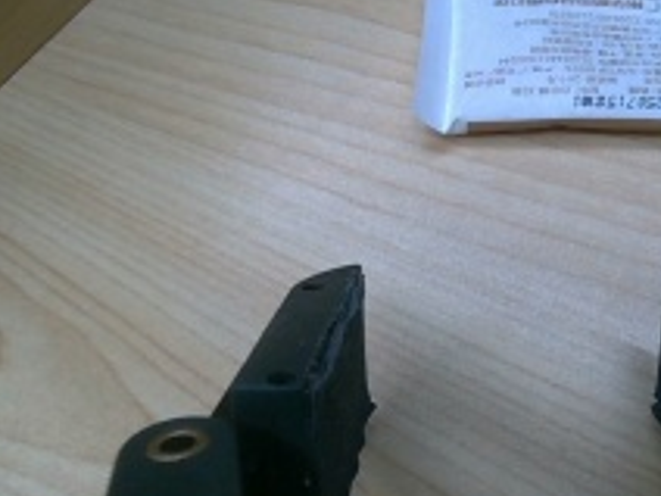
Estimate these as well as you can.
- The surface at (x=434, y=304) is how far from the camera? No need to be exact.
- The z-distance from the camera to the surface at (x=434, y=304) is 118 mm.
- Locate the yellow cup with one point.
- I can't answer that: there isn't a yellow cup in the photo.
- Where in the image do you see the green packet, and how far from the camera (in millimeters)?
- I can't answer that: there isn't a green packet in the photo.
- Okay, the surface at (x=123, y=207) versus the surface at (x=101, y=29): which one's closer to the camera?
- Looking at the surface at (x=123, y=207) and the surface at (x=101, y=29), the camera sits closer to the surface at (x=123, y=207).
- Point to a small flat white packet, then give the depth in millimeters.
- (x=590, y=45), 132 mm
